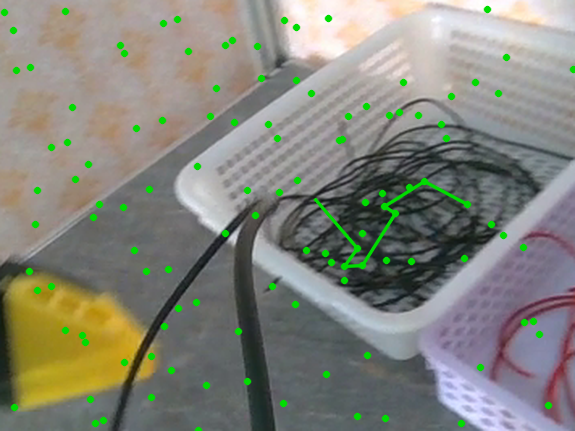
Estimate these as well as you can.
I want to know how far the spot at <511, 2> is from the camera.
I'd say 61.0 cm.
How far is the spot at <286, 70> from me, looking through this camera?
Estimated at 83.8 cm.
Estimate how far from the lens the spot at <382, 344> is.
Maybe 47.1 cm.
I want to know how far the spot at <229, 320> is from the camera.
55.0 cm, roughly.
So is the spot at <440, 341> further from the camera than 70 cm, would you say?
no
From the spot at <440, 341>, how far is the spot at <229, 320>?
I'd say 20.4 cm.
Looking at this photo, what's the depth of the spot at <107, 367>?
Its depth is about 24.8 cm.
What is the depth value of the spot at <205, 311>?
Its depth is about 56.4 cm.
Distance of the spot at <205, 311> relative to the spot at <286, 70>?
Looks like 39.5 cm.
